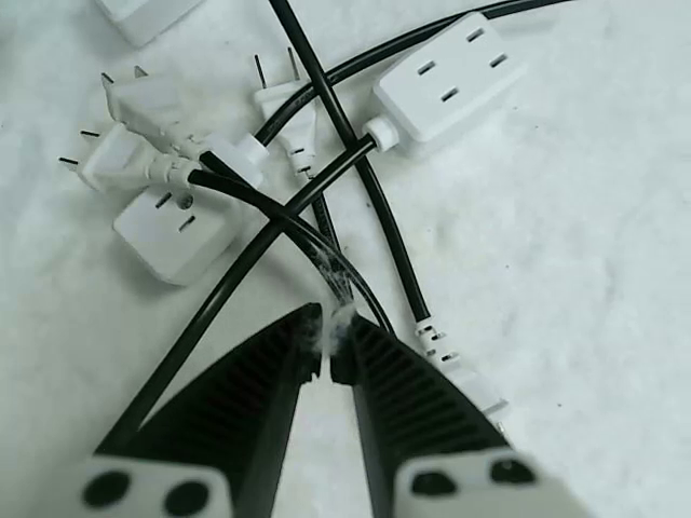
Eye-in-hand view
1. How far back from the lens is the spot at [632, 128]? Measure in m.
0.179 m
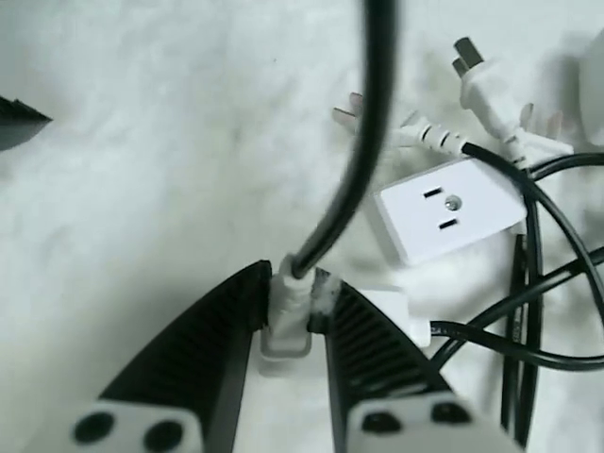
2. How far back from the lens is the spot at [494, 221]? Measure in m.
0.145 m
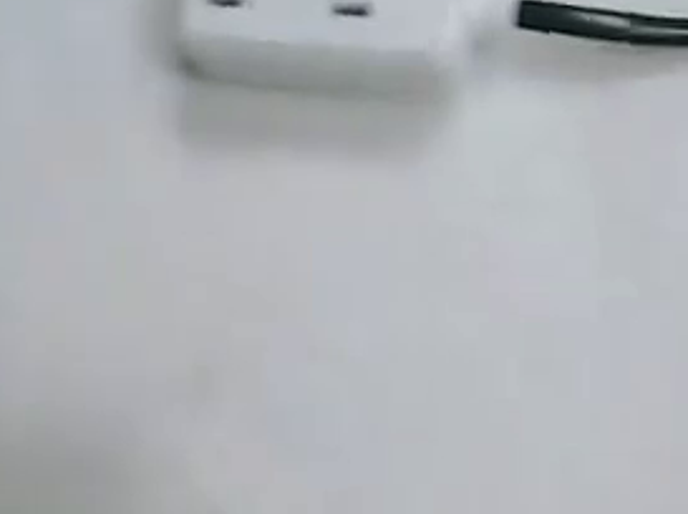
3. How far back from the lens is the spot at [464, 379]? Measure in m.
0.199 m
